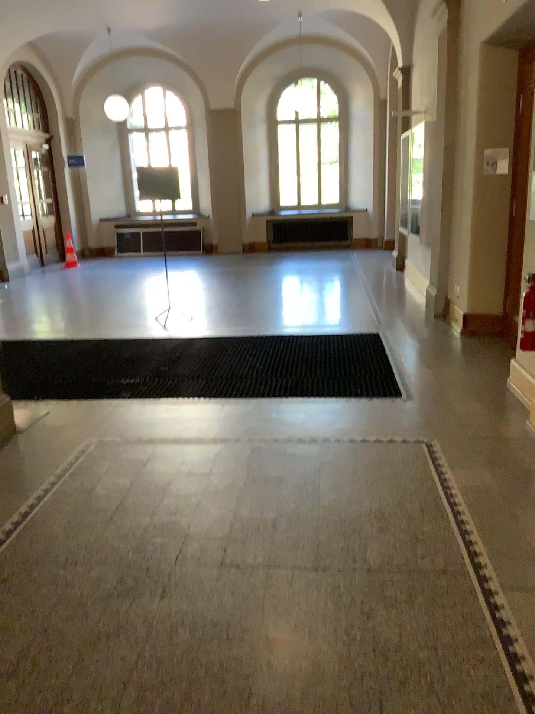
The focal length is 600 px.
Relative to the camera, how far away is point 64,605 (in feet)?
7.42

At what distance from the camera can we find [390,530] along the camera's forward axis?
265cm

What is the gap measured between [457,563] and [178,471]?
1.54 m

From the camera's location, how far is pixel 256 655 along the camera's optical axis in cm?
198

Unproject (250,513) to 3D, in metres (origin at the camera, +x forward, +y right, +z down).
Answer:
(2.84, -0.07, 0.78)

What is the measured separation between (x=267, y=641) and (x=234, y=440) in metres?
1.67

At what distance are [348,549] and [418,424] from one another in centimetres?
145

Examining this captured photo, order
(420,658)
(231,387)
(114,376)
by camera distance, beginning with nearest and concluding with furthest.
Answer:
(420,658), (231,387), (114,376)

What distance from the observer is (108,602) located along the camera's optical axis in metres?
2.27

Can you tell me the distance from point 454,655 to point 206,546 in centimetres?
110

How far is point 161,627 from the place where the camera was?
6.98ft

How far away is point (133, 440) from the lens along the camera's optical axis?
145 inches

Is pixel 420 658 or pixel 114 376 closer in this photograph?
pixel 420 658

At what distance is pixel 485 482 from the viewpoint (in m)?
3.02

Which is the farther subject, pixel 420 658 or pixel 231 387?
pixel 231 387

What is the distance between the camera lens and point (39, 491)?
10.2 feet

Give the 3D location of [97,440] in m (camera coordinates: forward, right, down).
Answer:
(3.71, -1.05, 0.57)

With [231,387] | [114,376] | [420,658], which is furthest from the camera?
[114,376]

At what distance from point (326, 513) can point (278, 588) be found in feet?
1.89

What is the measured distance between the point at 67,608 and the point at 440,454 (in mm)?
2088

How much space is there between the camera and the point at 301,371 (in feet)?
15.9

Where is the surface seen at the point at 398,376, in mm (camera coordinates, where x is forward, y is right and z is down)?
(4664, 1034, 214)
